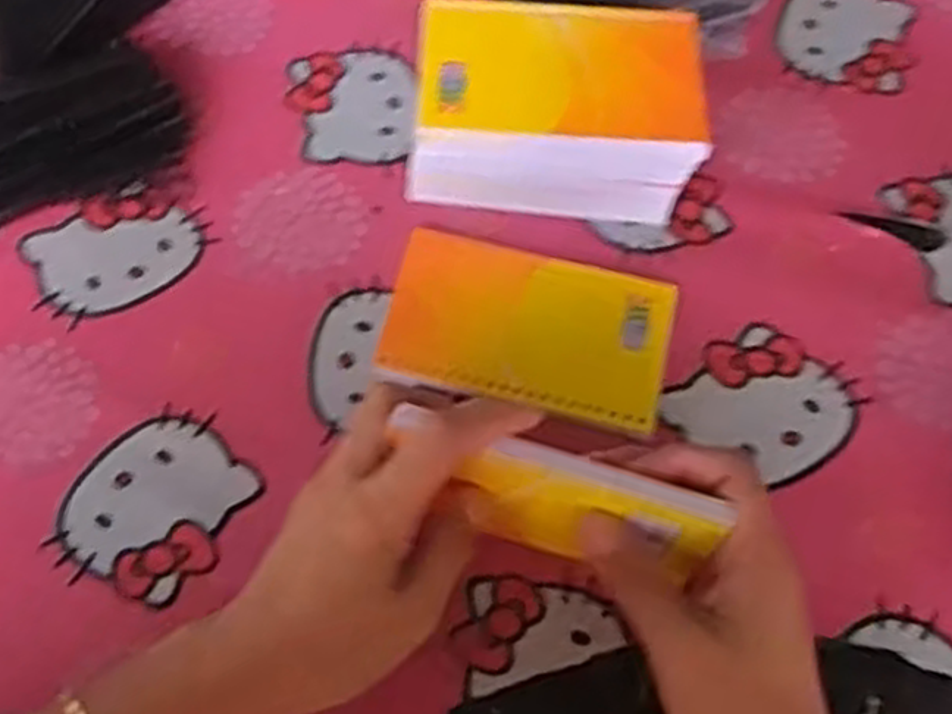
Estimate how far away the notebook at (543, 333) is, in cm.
51.6
